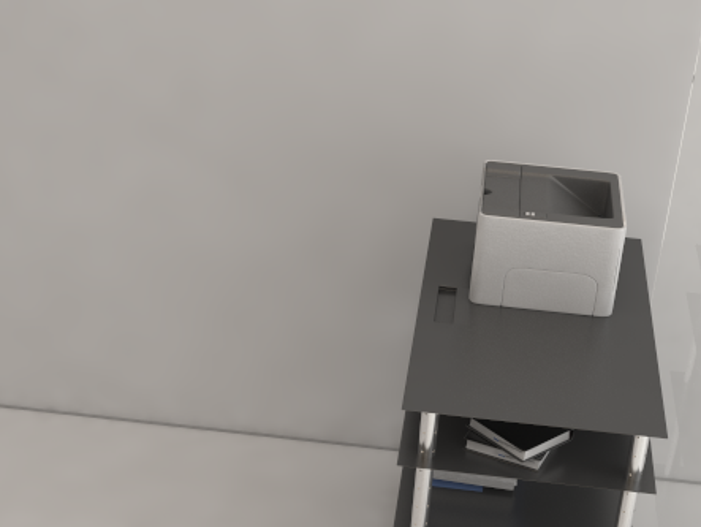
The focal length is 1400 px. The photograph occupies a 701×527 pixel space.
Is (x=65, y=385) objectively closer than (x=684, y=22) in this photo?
No

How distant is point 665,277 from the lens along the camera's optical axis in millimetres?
3773

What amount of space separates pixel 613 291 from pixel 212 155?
4.08ft

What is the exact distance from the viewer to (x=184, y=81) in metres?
3.90

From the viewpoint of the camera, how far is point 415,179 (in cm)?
394

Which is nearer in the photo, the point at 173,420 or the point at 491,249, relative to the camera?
the point at 491,249

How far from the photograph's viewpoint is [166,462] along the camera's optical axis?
13.8 feet

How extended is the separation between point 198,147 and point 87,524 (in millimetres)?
1105

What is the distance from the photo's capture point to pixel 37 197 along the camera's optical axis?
13.5 feet

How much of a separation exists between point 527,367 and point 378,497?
1106 millimetres

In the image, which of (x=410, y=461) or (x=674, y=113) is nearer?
(x=410, y=461)

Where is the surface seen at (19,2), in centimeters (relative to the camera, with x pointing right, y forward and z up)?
(-89, 385, 70)

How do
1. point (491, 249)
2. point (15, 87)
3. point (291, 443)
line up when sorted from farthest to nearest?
point (291, 443)
point (15, 87)
point (491, 249)

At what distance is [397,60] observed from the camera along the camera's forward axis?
3796 mm

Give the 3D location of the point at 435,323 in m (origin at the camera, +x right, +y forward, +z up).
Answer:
(0.20, 3.32, -0.14)

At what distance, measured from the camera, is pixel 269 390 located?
4307 millimetres

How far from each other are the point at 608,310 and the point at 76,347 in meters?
1.74

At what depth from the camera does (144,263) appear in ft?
13.7

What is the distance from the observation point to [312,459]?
427cm

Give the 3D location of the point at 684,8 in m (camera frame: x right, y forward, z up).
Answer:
(0.85, 3.64, 0.65)

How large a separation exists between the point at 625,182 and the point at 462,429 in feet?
3.41

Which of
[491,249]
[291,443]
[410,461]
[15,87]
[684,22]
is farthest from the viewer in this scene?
[291,443]

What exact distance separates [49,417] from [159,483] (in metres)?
0.50
